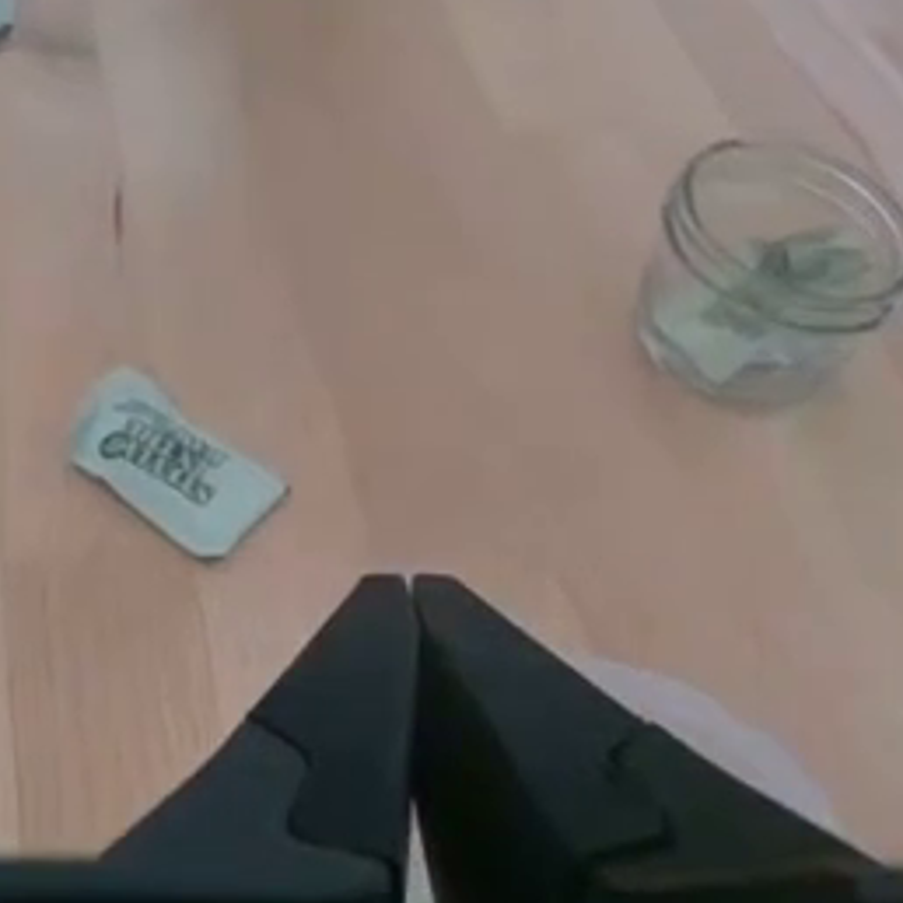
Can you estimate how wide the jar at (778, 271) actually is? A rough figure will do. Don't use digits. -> six centimetres
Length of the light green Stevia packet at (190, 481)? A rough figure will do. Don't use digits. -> six centimetres
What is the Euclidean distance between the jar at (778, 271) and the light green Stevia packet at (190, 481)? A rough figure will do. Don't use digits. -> eighteen centimetres
